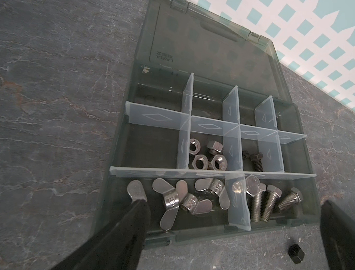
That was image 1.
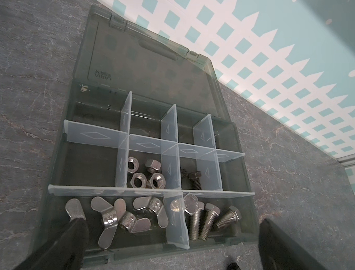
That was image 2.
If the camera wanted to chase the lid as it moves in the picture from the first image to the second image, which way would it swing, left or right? Left.
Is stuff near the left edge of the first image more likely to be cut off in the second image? Yes.
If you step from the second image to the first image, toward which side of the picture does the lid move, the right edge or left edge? Right edge.
